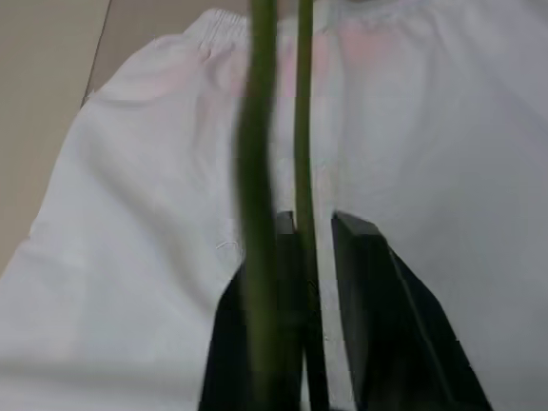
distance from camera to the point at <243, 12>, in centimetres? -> around 30.0cm
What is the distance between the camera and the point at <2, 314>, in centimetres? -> around 23.9cm
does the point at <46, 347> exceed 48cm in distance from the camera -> no
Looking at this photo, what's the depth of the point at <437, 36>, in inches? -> around 8.1in
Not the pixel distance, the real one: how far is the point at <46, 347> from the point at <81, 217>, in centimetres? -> around 8.0cm
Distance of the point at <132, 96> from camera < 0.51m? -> yes
